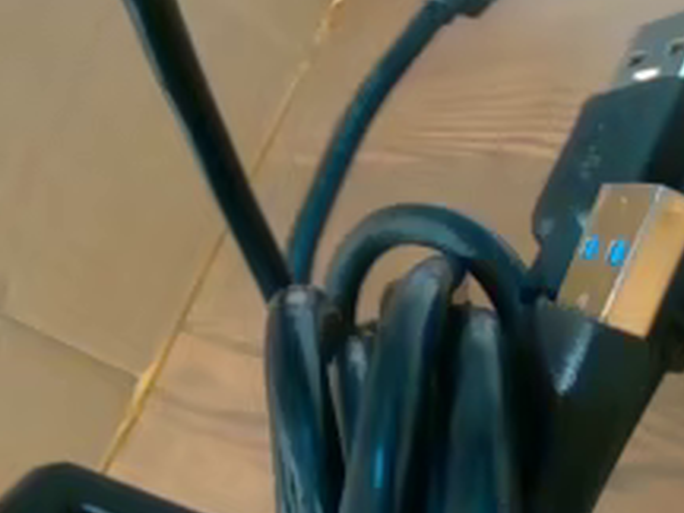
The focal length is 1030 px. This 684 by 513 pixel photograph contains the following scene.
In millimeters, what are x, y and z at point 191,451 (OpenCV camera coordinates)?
(-133, 175, 912)

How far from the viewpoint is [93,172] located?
40.01 inches

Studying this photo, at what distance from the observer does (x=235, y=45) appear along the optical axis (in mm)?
1083

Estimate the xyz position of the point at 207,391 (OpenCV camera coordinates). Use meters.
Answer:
(-0.123, 0.125, 0.947)

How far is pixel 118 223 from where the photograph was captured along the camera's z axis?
40.63 inches

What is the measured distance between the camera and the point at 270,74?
1.104 metres

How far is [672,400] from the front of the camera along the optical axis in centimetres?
52.9

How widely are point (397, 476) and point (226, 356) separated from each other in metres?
0.877

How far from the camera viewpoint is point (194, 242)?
1.071 meters

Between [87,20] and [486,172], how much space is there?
44.8 centimetres

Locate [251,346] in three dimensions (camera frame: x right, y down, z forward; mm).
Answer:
(-79, 82, 920)

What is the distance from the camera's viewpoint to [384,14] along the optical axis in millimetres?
1034

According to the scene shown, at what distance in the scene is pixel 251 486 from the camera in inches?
31.90

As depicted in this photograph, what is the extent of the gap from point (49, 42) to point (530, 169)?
0.499 metres

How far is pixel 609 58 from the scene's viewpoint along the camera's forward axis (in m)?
0.716
